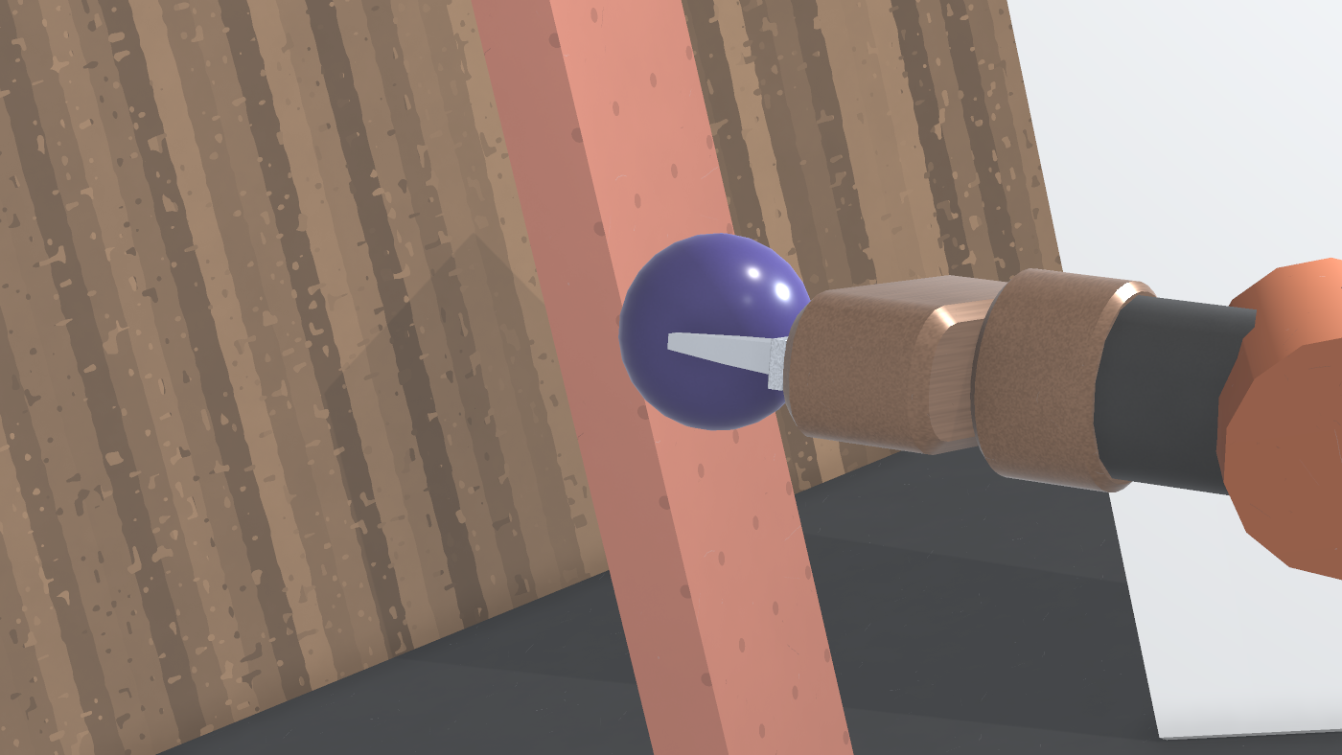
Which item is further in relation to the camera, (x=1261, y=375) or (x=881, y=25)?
(x=881, y=25)

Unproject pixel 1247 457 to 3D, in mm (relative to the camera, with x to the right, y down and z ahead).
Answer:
(175, 24, 1343)

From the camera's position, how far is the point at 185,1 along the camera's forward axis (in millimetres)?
3874

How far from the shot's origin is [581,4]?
2.122m

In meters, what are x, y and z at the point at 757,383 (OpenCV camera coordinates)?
(0.029, 0.002, 1.467)

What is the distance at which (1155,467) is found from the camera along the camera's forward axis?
1391mm

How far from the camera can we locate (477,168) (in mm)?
4040

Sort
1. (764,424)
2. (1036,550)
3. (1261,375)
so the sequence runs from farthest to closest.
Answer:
1. (1036,550)
2. (764,424)
3. (1261,375)

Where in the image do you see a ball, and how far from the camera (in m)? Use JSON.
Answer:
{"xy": [707, 304], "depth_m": 1.460}

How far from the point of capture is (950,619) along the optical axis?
3841mm

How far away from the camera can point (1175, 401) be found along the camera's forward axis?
4.519ft

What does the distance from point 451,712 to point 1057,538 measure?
1.861ft

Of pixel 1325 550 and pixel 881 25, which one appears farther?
pixel 881 25

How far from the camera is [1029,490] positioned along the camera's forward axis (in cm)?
411.8

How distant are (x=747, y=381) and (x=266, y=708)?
8.519 feet

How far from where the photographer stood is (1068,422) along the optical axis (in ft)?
4.569

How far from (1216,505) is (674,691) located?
1.257m

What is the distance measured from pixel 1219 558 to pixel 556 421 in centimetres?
89.8
